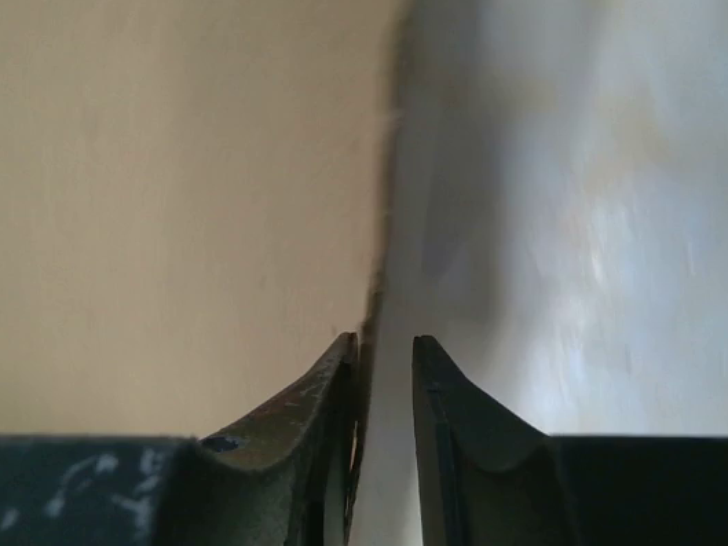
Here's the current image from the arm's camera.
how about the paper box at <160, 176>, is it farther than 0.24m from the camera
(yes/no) No
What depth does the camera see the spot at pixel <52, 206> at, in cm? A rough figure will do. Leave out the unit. 18
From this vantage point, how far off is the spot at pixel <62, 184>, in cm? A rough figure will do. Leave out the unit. 17
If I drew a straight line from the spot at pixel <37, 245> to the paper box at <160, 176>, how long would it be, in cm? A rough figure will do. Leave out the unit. 6
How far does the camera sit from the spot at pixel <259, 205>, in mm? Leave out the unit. 161
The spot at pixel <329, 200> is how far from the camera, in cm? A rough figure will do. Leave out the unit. 16
